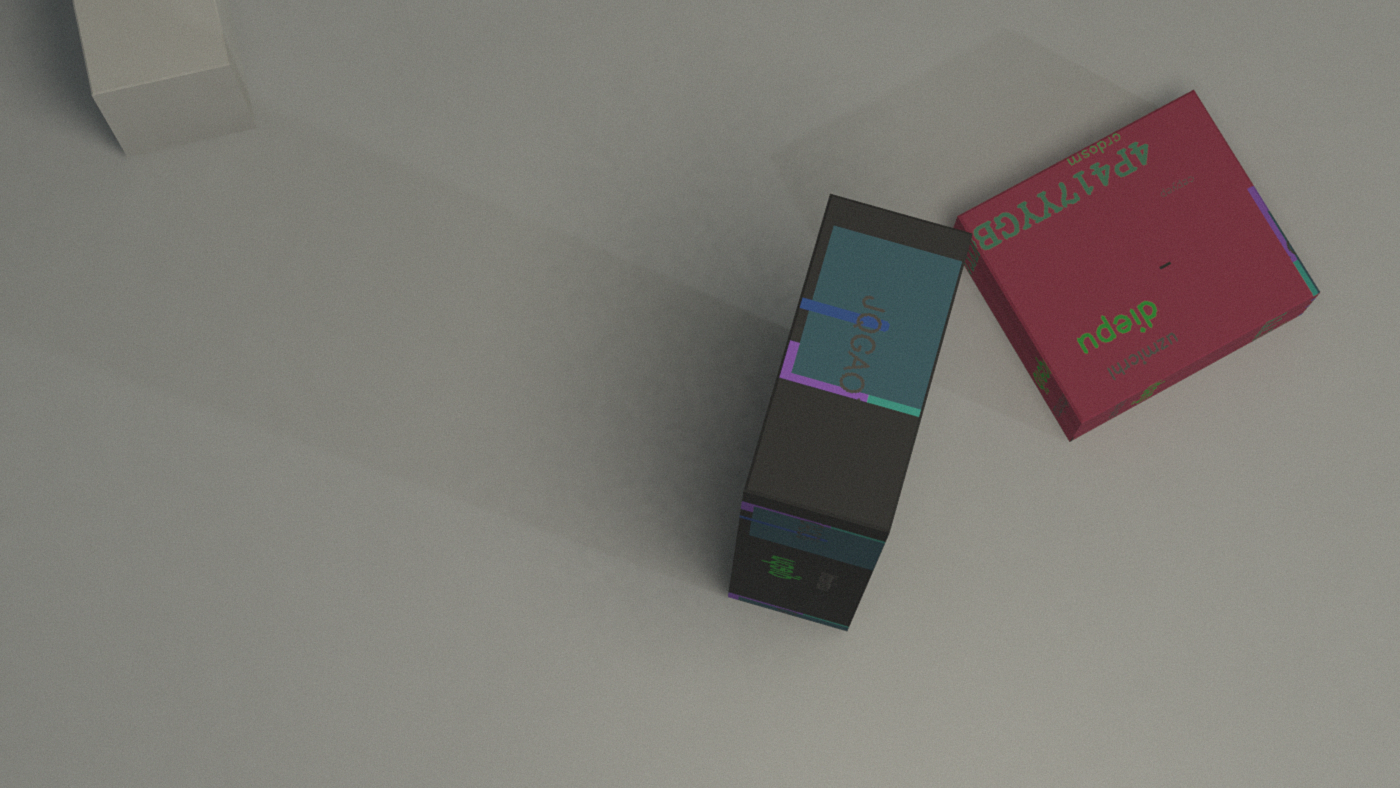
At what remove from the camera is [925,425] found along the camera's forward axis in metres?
0.92

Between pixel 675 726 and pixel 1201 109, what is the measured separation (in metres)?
0.26

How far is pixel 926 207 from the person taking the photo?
0.94 metres

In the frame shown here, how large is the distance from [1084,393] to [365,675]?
242mm

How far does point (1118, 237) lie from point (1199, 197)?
2.9cm

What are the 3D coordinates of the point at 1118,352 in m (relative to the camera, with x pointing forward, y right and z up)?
(0.898, 0.131, 0.013)

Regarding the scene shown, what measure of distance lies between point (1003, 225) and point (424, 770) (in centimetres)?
25.0

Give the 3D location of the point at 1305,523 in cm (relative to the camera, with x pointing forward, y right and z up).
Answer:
(91.6, 19.4, -4.1)

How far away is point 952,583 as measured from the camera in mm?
910

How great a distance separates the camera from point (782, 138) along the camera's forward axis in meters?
0.94

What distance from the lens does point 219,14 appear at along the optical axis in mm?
889

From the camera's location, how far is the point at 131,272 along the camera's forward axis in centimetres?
92.9

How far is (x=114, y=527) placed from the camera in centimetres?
91.0

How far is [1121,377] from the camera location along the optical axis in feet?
2.94

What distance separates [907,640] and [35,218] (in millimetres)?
314

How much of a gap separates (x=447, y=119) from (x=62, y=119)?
126 millimetres

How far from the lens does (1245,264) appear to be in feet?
2.97

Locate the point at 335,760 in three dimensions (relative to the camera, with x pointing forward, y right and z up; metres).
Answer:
(0.894, -0.114, -0.114)
